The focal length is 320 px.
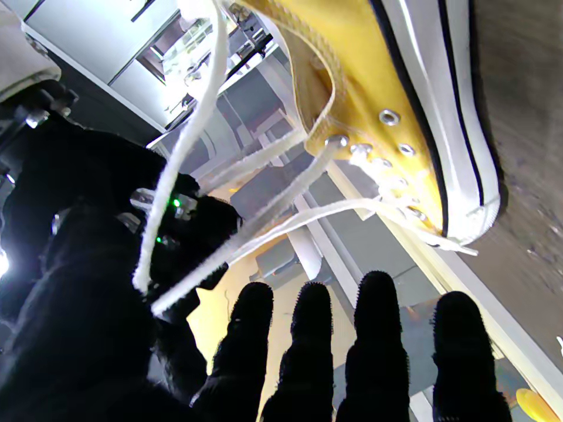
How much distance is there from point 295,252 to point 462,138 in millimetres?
477

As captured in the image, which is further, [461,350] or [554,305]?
[554,305]

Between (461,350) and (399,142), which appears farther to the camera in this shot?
(399,142)

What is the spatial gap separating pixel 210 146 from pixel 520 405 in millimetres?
898

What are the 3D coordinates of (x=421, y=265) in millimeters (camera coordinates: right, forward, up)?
(215, 475, -83)

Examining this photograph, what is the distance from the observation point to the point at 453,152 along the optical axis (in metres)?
0.135

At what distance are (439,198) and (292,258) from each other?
0.441 meters

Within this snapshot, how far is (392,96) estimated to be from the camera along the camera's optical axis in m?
0.115

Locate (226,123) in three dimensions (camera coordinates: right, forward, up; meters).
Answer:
(-0.167, 1.007, 0.264)

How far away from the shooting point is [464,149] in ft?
0.446

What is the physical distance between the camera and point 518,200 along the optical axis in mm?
164

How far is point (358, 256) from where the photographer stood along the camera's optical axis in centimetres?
54.0

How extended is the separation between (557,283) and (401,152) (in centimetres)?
13.9

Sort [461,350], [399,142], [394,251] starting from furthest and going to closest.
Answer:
[394,251] → [399,142] → [461,350]

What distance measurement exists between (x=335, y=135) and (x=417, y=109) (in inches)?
1.34

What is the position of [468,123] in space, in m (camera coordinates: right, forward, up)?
(0.079, 0.133, 0.037)

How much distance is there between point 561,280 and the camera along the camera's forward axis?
173 mm

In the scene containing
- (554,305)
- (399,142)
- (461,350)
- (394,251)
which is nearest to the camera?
(461,350)

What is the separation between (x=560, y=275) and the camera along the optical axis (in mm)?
171

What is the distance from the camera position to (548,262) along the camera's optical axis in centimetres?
17.7

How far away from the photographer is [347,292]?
0.515 m

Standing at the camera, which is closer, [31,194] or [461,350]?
[461,350]

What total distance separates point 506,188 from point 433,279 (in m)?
0.326
